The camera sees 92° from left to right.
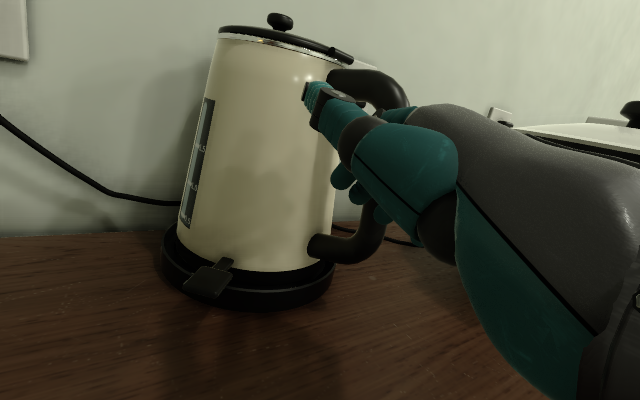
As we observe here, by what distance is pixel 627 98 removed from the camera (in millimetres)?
1061

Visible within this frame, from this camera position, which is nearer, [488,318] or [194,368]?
[488,318]

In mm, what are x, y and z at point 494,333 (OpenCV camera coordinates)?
(36, 27, 63)

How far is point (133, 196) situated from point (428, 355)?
0.321 m

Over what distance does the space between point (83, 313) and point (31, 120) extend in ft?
0.615

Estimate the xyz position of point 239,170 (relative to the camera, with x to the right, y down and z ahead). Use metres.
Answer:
(-0.063, -0.023, 0.245)

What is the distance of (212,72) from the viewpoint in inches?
10.00

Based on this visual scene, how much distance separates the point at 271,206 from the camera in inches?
9.92

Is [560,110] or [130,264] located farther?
[560,110]

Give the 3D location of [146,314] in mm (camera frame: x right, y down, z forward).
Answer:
(-131, 87, 236)

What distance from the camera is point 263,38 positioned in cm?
22.6

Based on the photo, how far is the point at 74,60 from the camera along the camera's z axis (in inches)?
11.13

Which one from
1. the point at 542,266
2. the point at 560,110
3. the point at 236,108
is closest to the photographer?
the point at 542,266

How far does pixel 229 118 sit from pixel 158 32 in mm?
152

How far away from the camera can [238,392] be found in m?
0.191

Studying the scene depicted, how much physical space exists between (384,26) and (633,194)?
18.33 inches

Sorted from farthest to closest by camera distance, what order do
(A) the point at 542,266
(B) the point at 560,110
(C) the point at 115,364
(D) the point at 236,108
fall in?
(B) the point at 560,110, (D) the point at 236,108, (C) the point at 115,364, (A) the point at 542,266

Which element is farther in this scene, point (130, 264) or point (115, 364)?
point (130, 264)

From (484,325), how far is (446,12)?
56.4 cm

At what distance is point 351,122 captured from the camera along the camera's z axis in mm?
112

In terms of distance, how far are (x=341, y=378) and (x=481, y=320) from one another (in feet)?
0.591

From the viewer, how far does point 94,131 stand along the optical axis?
0.309m

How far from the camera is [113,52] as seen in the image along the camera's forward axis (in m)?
0.295
